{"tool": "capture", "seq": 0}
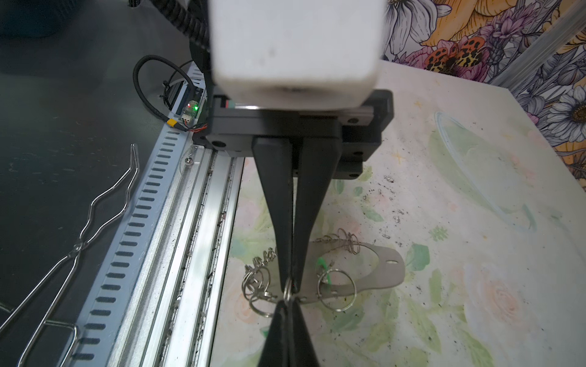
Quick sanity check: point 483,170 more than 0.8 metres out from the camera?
No.
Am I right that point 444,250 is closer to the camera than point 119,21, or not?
Yes.
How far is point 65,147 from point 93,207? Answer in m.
0.10
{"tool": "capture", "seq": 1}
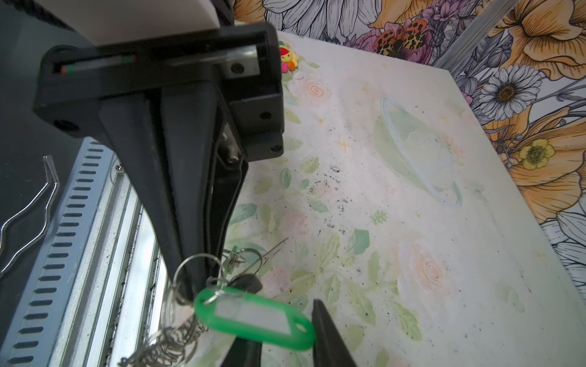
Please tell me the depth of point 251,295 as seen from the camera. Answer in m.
0.08
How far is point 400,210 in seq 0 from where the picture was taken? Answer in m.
0.32
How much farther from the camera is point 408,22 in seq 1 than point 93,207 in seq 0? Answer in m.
0.32
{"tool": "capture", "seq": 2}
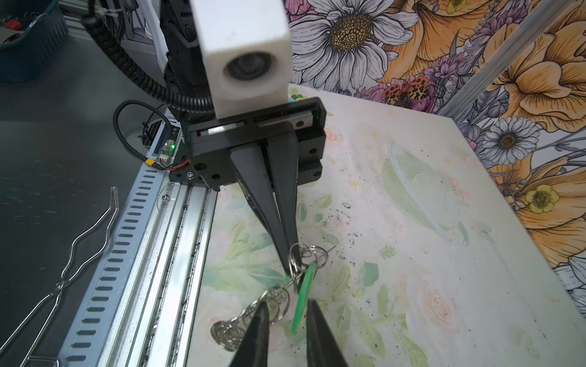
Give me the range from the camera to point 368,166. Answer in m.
0.48
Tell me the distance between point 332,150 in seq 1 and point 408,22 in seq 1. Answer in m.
0.48
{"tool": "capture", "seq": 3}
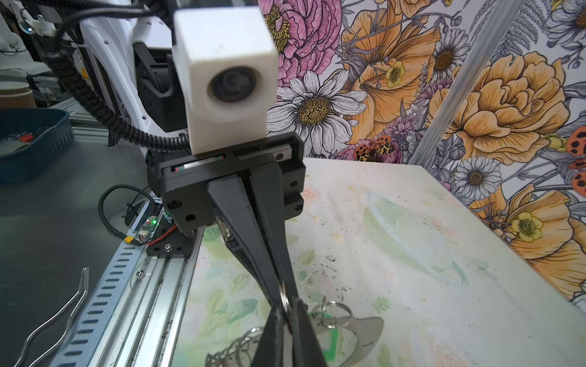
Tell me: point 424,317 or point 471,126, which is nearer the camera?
point 424,317
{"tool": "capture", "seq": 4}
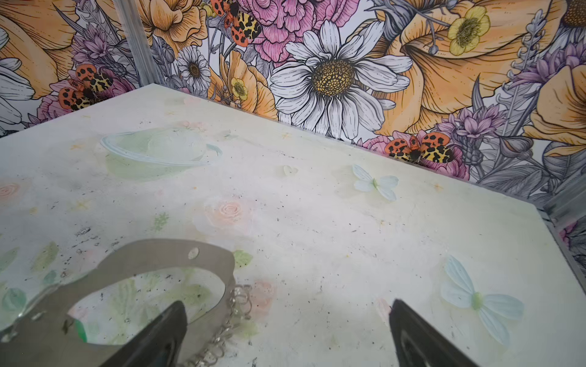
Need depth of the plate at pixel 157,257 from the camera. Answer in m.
0.30
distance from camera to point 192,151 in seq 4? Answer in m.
0.47
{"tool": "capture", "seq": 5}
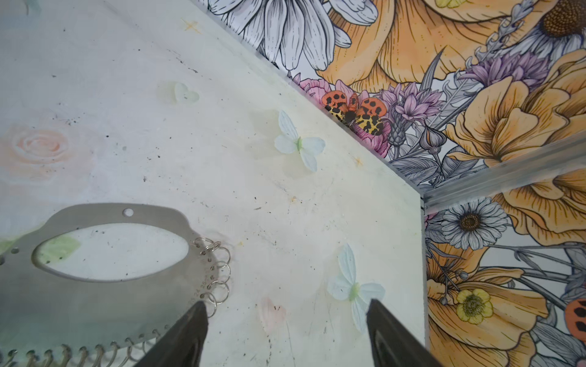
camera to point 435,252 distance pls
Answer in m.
0.50
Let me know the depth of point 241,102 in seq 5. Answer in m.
0.33
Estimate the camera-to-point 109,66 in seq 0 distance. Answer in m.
0.36
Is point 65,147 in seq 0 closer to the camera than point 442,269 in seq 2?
Yes.
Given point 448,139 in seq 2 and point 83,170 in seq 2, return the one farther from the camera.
point 448,139 in seq 2
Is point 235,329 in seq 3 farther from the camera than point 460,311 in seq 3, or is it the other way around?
point 460,311 in seq 3
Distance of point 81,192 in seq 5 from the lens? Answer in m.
0.19
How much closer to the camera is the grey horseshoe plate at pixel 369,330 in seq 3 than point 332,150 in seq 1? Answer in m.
0.08
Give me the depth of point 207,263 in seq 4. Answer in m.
0.30
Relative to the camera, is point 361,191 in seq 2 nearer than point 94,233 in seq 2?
No.
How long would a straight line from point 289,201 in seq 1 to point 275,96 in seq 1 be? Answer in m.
0.22
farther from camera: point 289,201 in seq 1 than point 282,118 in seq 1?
Yes.
